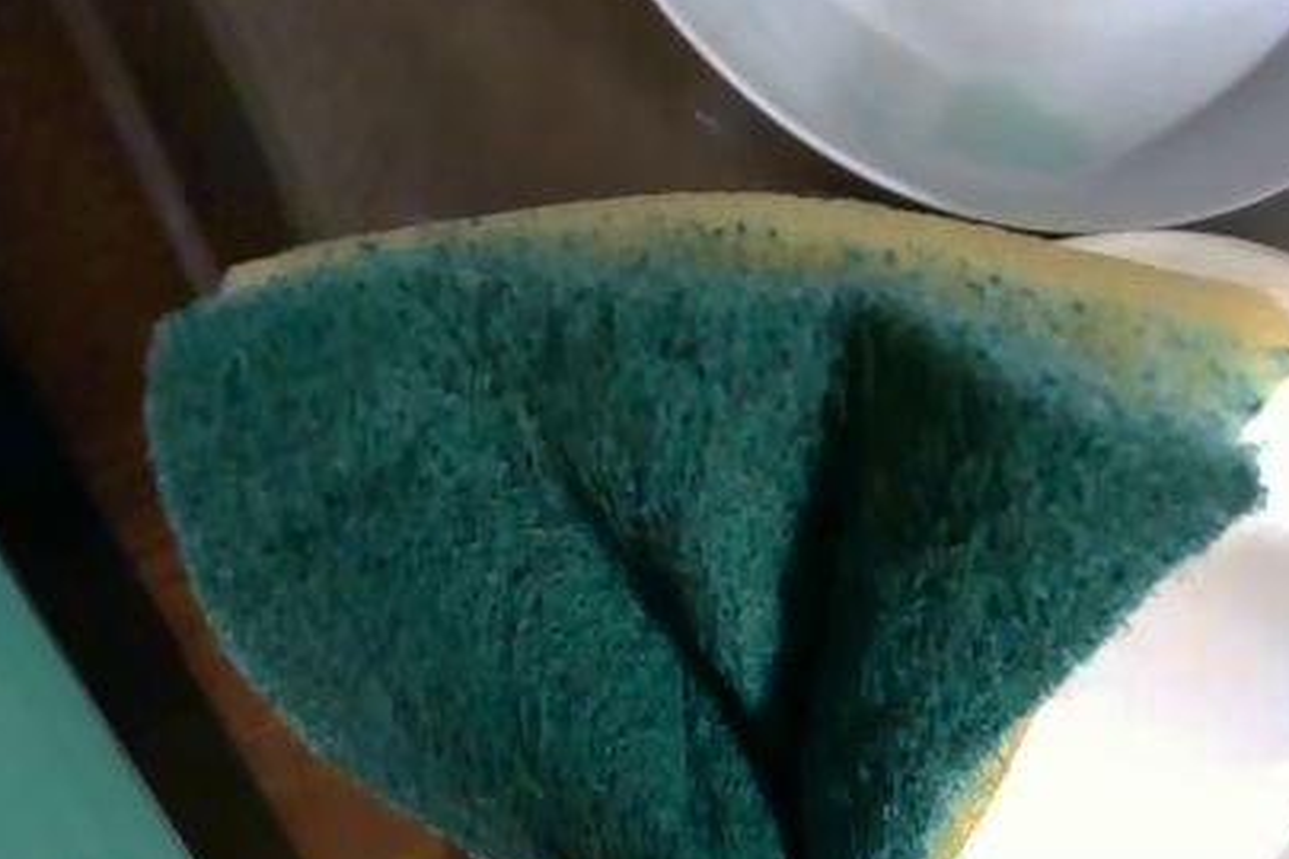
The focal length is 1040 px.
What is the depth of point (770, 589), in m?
0.069
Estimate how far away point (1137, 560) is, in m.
0.063
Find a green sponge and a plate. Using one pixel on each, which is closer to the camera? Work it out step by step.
Green sponge: at (681, 490), depth ~ 6.7 cm
Plate: at (1214, 838), depth ~ 24.1 cm
Depths: 6.7 < 24.1
Closer: green sponge
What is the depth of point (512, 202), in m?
0.177
